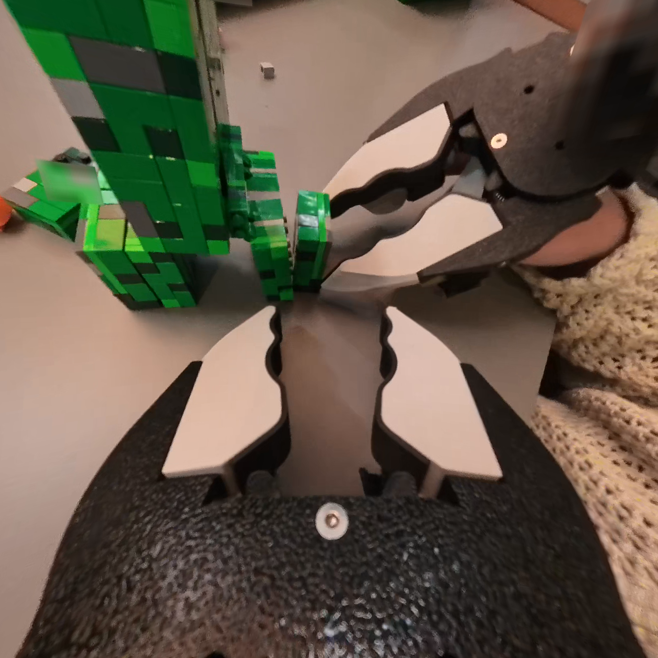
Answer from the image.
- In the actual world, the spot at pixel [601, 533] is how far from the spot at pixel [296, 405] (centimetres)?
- The distance of the spot at pixel [601, 533] from the spot at pixel [296, 405] is about 17.6 centimetres.
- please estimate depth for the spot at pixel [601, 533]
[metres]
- Seen from the camera, the spot at pixel [601, 533] lies at a depth of 0.147 metres.
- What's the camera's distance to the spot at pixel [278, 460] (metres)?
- The distance from the camera to the spot at pixel [278, 460] is 0.075 metres.
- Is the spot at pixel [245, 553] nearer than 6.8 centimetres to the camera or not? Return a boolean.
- True
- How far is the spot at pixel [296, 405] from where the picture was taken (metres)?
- In this image, the depth of the spot at pixel [296, 405] is roughly 0.145 metres.
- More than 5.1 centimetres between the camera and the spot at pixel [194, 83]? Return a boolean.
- True
